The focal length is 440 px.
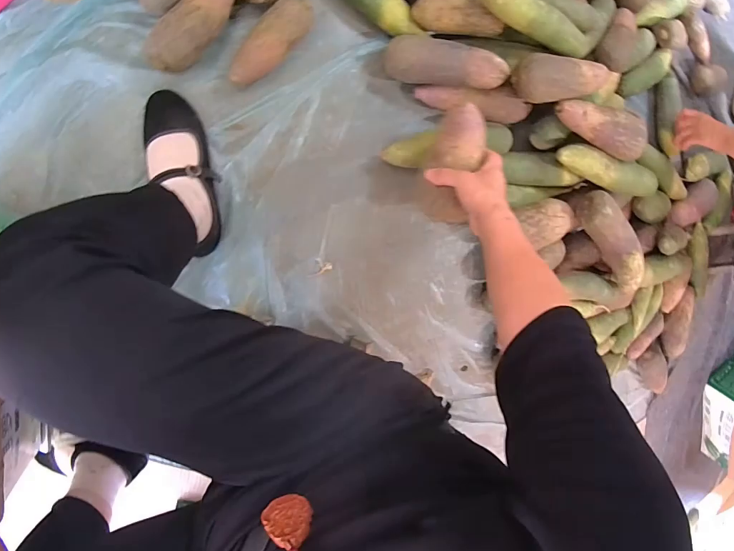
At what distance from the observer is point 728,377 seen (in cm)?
95.0

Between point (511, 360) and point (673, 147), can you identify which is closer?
point (511, 360)

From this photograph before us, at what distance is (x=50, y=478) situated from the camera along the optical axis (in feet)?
1.797

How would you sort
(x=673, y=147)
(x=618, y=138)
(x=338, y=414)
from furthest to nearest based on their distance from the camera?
(x=673, y=147) → (x=618, y=138) → (x=338, y=414)

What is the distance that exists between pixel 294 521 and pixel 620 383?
93.2cm

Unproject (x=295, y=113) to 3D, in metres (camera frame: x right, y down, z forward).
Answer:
(-0.105, -0.237, 0.604)

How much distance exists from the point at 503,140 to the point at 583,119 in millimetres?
127

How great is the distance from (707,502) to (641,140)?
6.218ft

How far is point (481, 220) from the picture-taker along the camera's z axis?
1.564 feet

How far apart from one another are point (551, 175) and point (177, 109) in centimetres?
57.4

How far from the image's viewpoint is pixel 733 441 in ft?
2.881

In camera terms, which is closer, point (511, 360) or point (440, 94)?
point (511, 360)

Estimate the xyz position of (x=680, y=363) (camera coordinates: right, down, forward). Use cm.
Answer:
(82.4, 22.4, 92.1)

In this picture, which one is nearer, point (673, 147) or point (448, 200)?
point (448, 200)

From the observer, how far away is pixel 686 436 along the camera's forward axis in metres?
1.042

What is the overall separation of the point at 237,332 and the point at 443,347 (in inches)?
19.96

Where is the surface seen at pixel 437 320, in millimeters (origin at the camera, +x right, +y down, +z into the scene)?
(118, 76, 731)

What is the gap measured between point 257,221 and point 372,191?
17.5cm

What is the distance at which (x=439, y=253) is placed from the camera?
710 millimetres

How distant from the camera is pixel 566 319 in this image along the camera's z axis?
342 mm

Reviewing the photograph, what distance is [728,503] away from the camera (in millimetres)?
1354

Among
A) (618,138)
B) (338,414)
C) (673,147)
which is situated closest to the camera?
(338,414)

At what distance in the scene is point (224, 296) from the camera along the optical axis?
0.636 metres
